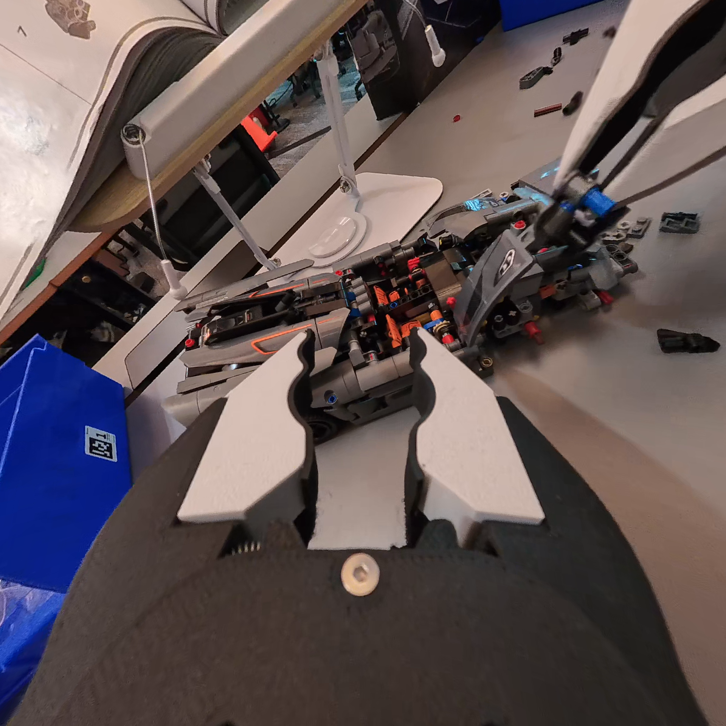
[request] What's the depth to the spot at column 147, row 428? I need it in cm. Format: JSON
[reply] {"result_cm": 34.0}
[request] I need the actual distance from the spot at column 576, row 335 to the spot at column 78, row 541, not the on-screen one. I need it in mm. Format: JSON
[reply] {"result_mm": 369}
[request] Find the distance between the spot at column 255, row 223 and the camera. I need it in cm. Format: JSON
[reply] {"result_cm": 49.0}
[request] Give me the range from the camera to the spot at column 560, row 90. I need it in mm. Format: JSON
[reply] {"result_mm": 316}
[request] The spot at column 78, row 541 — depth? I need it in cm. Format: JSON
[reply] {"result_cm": 22.0}
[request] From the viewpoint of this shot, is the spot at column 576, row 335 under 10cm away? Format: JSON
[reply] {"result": false}
